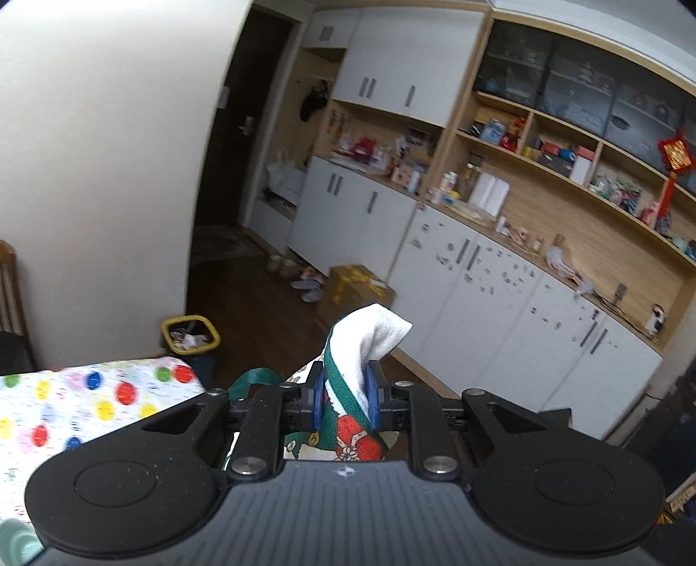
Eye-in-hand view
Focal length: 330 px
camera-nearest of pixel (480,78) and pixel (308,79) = Pixel (480,78)
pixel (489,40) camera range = 1.4 m
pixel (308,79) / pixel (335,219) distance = 1.5 m
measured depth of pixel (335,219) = 2.3 m
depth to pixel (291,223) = 2.7 m
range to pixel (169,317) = 1.3 m
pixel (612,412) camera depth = 1.2 m
